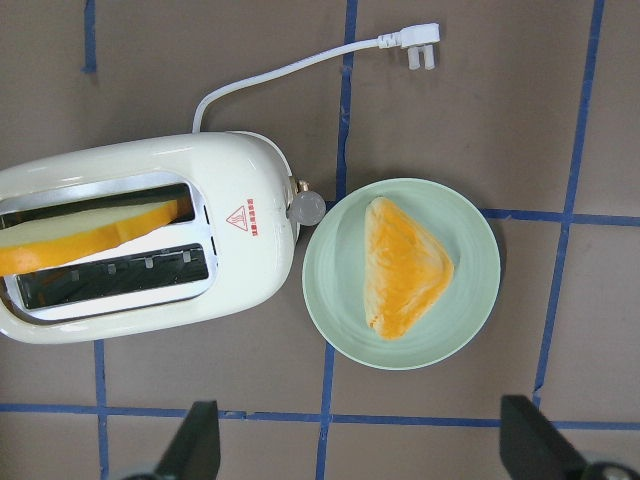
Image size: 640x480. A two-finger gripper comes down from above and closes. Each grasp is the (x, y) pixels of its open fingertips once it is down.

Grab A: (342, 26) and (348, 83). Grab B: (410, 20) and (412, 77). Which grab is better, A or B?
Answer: B

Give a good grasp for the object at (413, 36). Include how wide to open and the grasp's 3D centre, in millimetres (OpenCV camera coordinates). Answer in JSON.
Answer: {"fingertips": [[398, 80], [399, 18]], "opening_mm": 56, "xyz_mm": [69, -177, 436]}

